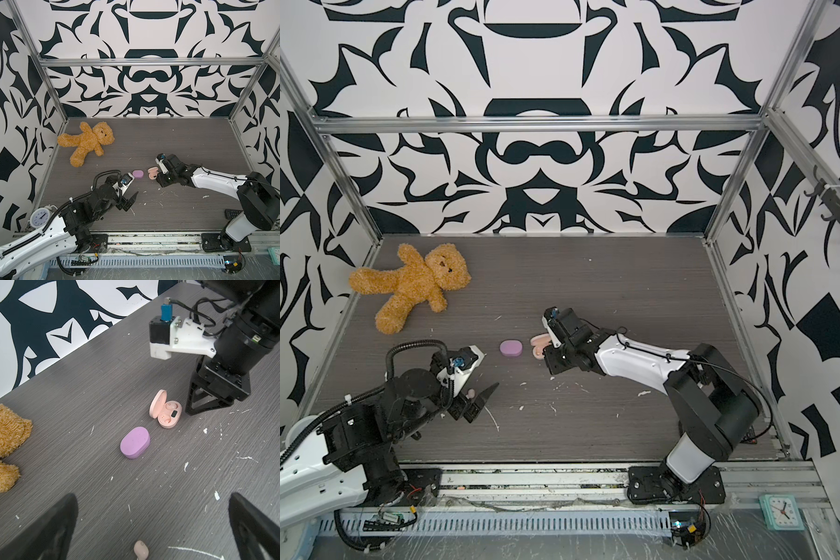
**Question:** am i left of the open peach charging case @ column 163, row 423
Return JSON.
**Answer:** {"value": true}

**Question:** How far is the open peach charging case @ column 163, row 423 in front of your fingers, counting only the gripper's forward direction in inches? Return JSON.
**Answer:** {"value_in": 8.1}

